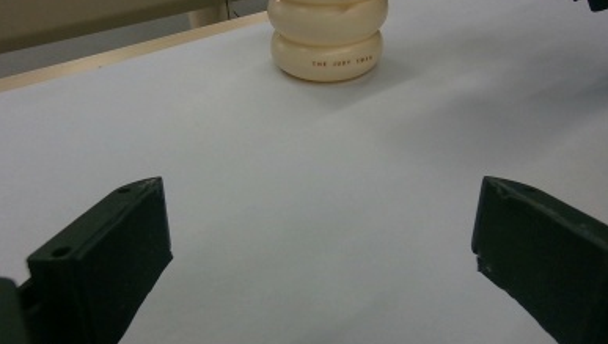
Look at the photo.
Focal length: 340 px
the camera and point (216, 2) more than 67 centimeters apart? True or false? true
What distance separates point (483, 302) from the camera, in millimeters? 157 millimeters.
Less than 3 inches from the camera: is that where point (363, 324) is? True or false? false
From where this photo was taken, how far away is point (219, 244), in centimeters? About 18.1 centimeters from the camera.
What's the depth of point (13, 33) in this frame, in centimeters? 123.6 centimeters, roughly.
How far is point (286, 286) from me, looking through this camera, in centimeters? 16.3 centimeters or so.
